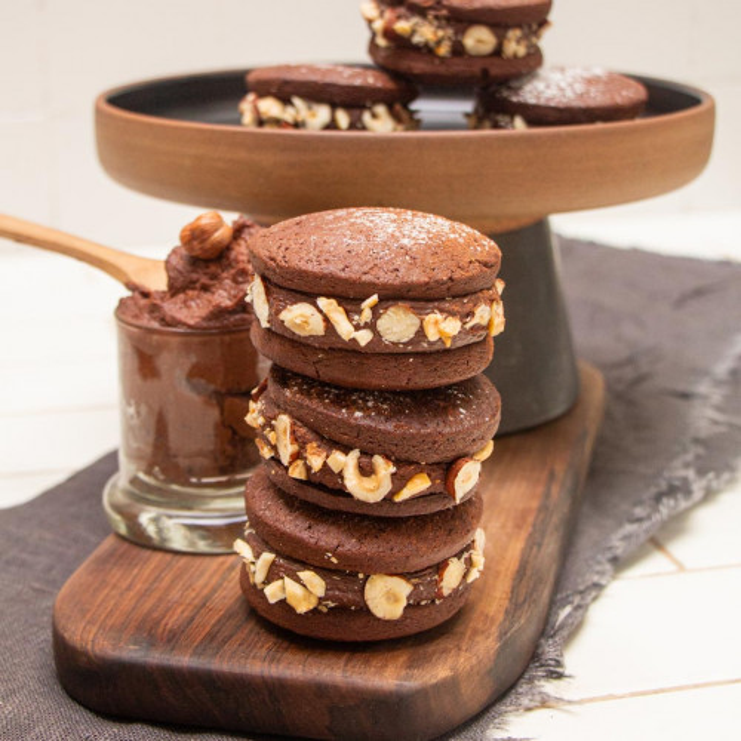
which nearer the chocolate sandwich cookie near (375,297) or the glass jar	the chocolate sandwich cookie
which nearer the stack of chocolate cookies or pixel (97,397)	the stack of chocolate cookies
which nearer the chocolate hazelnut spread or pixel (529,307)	the chocolate hazelnut spread
